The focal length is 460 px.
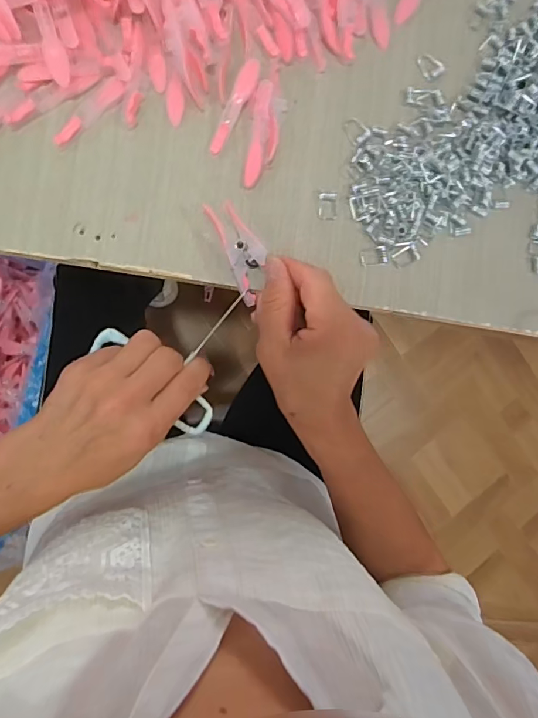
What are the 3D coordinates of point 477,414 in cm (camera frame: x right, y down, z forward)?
(52.9, 14.1, 117.7)

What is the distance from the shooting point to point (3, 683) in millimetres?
212

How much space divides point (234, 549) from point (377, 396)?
2.913 ft

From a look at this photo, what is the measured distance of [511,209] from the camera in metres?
0.398

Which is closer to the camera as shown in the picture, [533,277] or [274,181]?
[274,181]

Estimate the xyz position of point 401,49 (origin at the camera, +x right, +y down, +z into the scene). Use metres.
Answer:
(0.110, -0.257, 0.385)

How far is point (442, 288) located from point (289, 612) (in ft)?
0.909

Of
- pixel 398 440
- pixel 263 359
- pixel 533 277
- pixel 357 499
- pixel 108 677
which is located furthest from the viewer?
pixel 398 440

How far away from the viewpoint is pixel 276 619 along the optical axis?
234 mm

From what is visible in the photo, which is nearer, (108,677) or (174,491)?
(108,677)

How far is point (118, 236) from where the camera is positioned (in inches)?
13.62

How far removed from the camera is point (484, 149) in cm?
38.2

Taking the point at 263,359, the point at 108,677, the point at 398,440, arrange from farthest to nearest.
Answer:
the point at 398,440 > the point at 263,359 > the point at 108,677

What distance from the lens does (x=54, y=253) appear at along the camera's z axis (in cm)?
34.0

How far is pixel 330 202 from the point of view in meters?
0.370

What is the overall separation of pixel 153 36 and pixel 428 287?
286mm

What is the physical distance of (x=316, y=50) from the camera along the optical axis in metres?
0.367

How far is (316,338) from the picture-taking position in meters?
0.294

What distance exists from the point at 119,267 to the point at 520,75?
0.363m

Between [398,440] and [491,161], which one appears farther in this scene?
[398,440]

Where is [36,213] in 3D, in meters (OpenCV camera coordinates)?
(-0.169, -0.106, 0.336)

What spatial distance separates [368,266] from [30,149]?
0.268 metres

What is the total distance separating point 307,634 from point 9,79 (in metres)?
0.403
